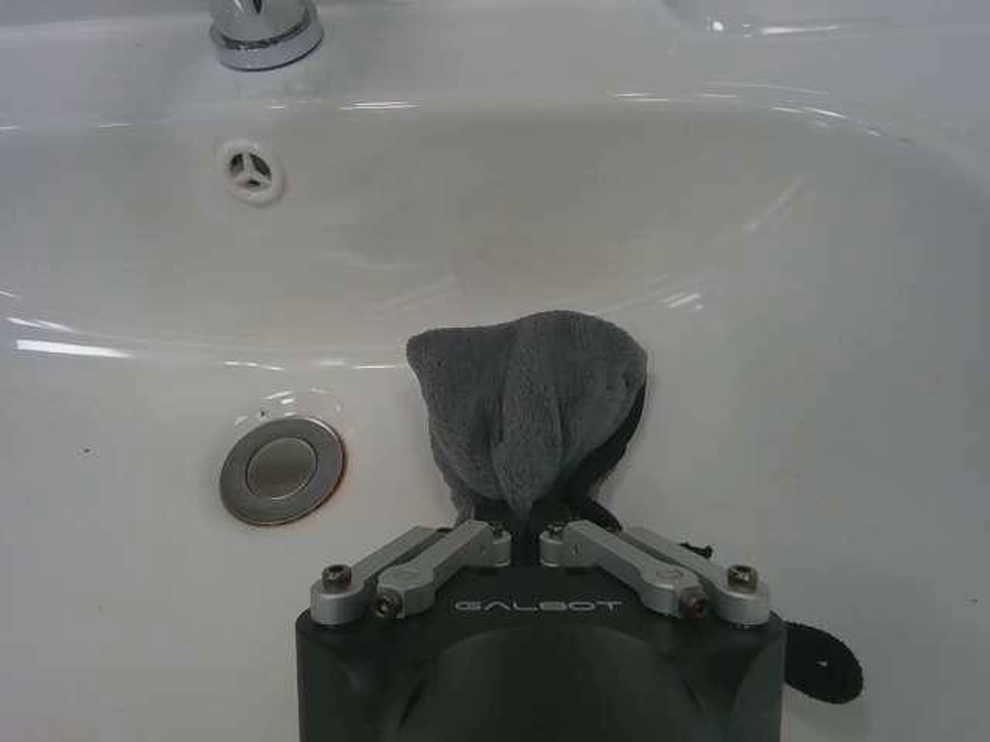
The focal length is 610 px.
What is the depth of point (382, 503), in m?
0.270
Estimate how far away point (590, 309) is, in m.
0.286
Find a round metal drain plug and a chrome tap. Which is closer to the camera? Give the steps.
Round metal drain plug: pixel (282, 469), depth ≈ 28.6 cm
Chrome tap: pixel (262, 27), depth ≈ 26.0 cm
Depths: 26.0 < 28.6
Closer to the camera: chrome tap
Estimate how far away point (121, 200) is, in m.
0.275
